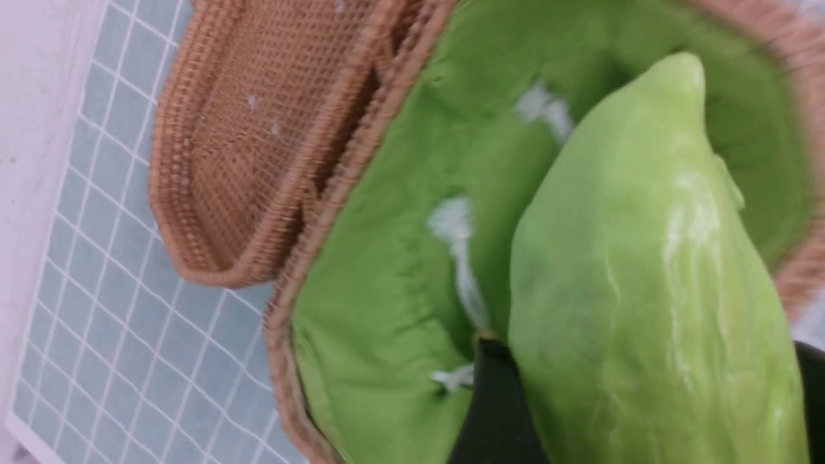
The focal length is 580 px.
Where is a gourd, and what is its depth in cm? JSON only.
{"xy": [644, 290], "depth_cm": 8.4}
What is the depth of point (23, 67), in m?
0.426
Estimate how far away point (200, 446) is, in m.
0.488
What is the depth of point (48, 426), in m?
0.584
